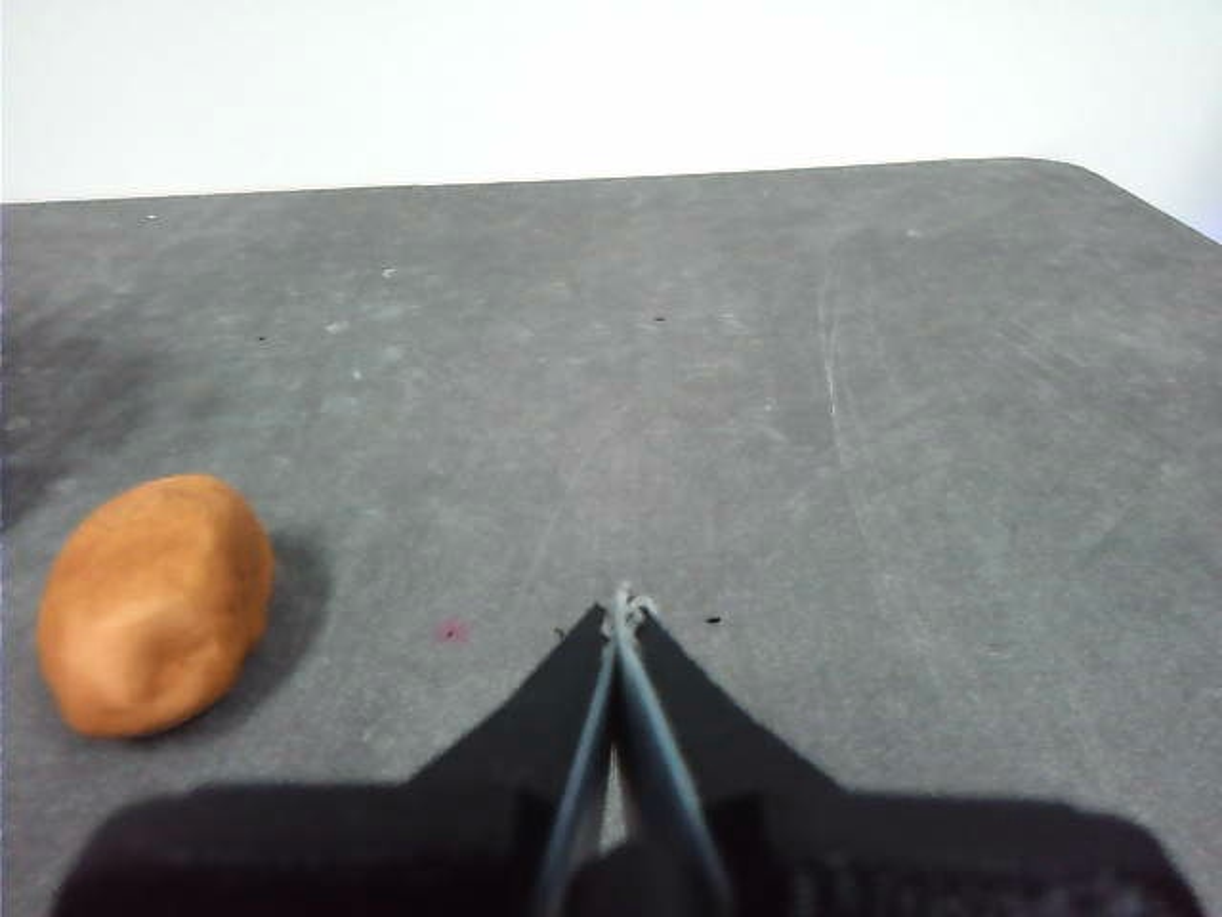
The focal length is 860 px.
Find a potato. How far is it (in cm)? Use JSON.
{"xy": [159, 583], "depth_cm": 23.9}
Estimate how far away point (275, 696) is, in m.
0.27
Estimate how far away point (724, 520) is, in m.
0.34
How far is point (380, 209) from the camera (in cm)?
67.0
